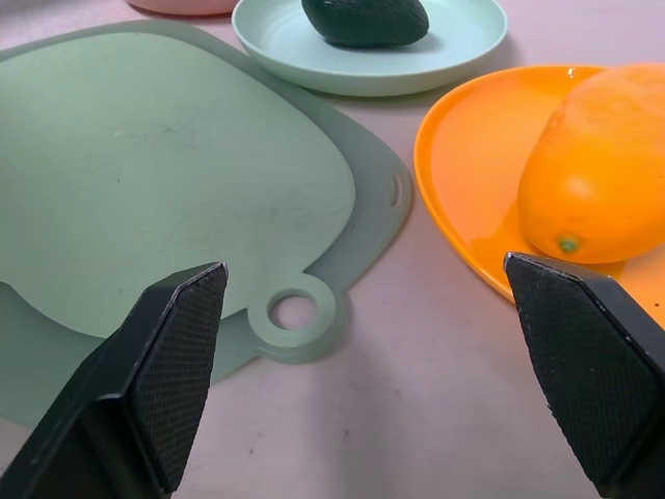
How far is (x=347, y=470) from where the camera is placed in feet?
0.403

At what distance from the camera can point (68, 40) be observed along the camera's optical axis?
0.315 m

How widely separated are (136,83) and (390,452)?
0.876 ft

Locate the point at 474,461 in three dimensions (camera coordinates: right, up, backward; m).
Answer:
(0.044, -0.064, -0.122)

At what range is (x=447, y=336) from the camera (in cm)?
15.1

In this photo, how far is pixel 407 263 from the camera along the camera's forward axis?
0.172 m

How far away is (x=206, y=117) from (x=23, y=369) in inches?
6.30

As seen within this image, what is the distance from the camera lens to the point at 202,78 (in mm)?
271

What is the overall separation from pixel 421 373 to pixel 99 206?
165 millimetres

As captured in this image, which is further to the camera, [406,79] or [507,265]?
[406,79]

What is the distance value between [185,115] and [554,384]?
0.234 metres

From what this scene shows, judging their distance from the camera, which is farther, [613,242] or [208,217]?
[208,217]

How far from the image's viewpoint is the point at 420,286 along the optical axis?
0.541 ft

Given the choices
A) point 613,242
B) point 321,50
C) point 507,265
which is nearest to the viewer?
point 507,265

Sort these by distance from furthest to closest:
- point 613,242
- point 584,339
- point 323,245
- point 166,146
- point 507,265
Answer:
point 166,146 → point 323,245 → point 613,242 → point 507,265 → point 584,339

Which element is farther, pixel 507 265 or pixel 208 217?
pixel 208 217

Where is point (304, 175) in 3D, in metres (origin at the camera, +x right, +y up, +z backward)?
(-0.011, 0.037, -0.207)

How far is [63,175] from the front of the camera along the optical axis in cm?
21.1

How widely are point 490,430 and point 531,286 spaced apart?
62 millimetres

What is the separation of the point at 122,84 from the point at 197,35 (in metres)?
0.081

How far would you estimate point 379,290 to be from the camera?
16.4 centimetres

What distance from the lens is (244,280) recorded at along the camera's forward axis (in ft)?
0.541

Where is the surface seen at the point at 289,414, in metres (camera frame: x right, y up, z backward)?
(-0.012, -0.054, -0.134)
